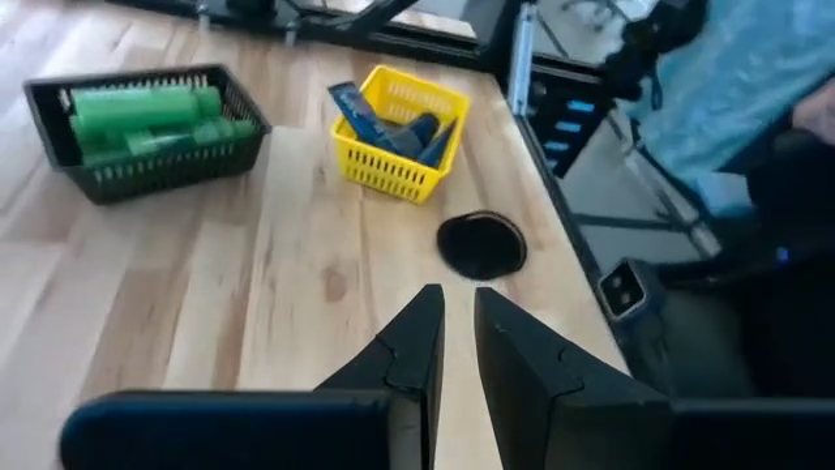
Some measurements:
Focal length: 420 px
**Tell me how wide the green bottle at (123, 110) is.
A) 0.065 meters
B) 0.014 meters
C) 0.031 meters**
C

